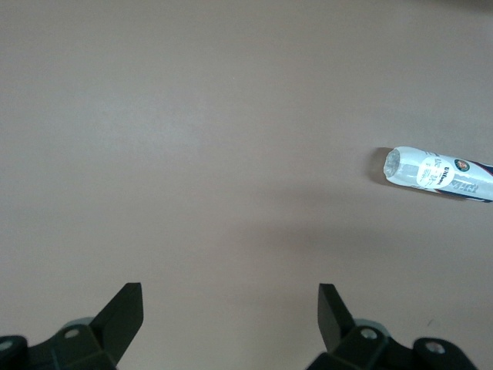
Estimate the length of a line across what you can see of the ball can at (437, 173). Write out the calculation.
Physical size ≈ 7.1 cm
Endpoints: (434, 192), (441, 155)
Size in the image = √((441 − 434)² + (192 − 155)²) = 38 px
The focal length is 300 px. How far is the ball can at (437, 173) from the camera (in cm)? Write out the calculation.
Distance = focal length × physical size ÷ size in the image = 300 × 7.1 ÷ 38 = 56.1 cm
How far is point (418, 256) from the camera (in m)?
0.65
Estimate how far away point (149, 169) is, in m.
0.61
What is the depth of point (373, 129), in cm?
61.5
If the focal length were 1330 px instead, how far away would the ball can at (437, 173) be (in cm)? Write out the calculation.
Distance = focal length × physical size ÷ size in the image = 1330 × 7.1 ÷ 38 = 248.5 cm
